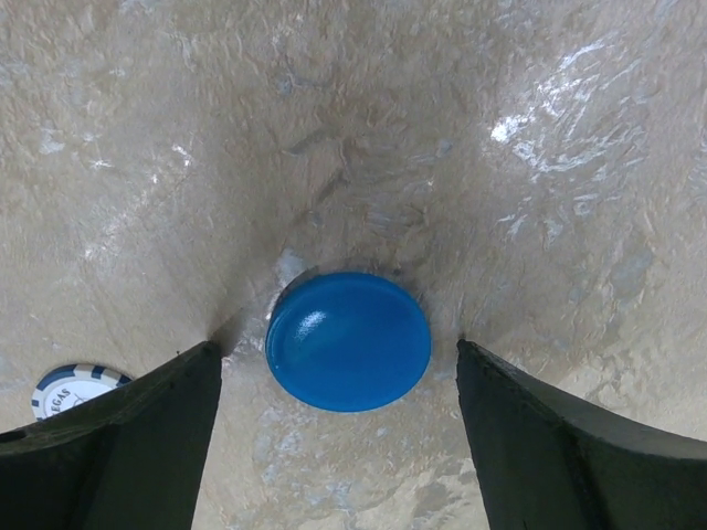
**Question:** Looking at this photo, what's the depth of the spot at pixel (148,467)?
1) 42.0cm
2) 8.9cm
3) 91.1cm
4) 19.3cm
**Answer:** 2) 8.9cm

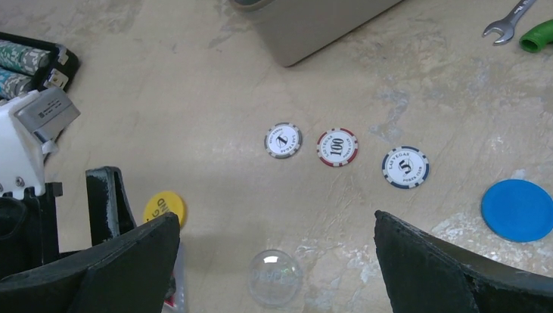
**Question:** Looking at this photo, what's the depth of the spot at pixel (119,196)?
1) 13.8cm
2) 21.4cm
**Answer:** 2) 21.4cm

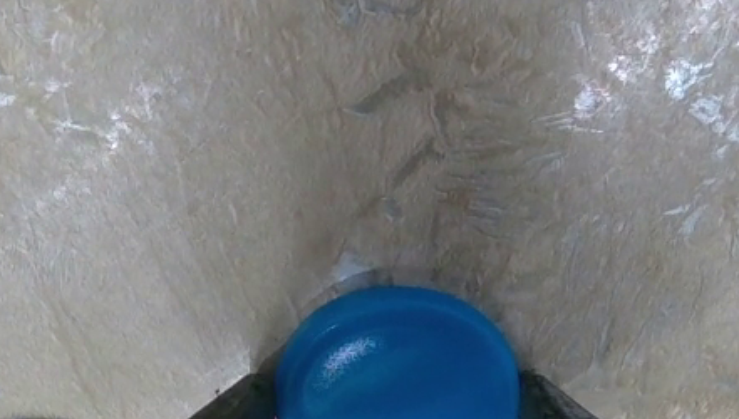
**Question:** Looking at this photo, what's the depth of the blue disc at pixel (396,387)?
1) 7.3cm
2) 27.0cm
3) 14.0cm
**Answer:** 3) 14.0cm

